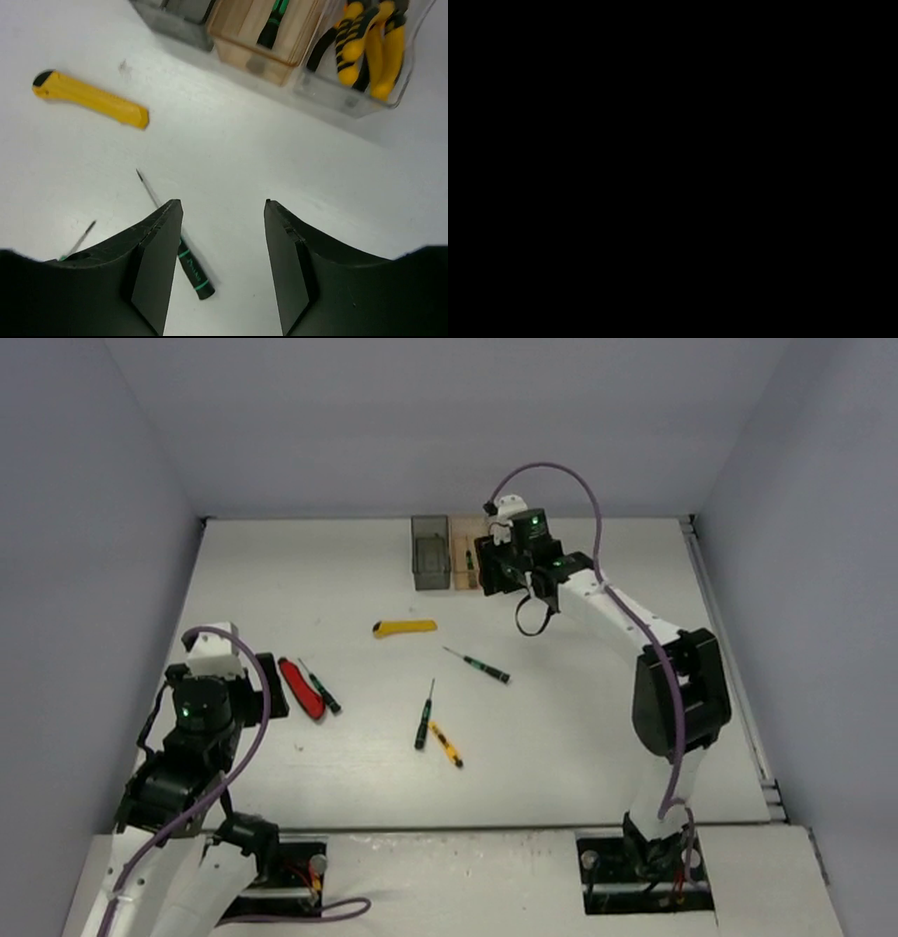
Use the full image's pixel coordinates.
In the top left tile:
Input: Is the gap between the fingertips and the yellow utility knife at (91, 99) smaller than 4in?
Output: No.
